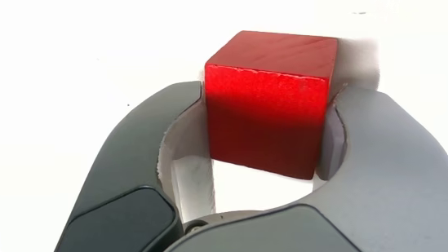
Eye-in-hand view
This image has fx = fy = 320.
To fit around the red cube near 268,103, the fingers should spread 1.6 in.
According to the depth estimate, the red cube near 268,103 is 4.0 in from the camera.
